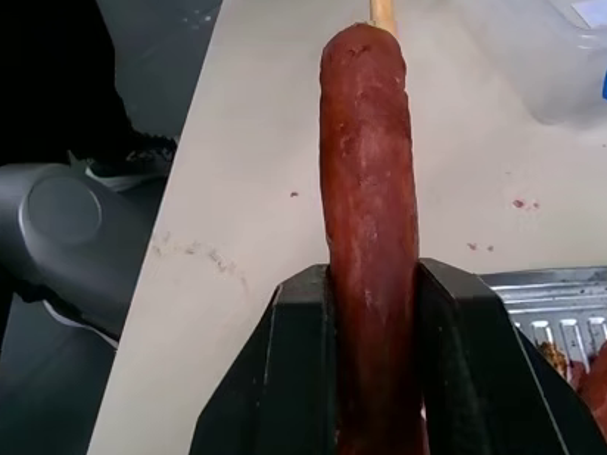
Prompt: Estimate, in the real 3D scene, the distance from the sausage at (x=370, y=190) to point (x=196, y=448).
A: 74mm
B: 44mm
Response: B

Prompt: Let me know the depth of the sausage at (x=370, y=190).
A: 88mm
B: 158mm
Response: A

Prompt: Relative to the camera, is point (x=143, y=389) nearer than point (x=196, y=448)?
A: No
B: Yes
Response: A

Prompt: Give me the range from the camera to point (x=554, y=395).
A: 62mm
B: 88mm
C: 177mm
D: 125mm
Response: A

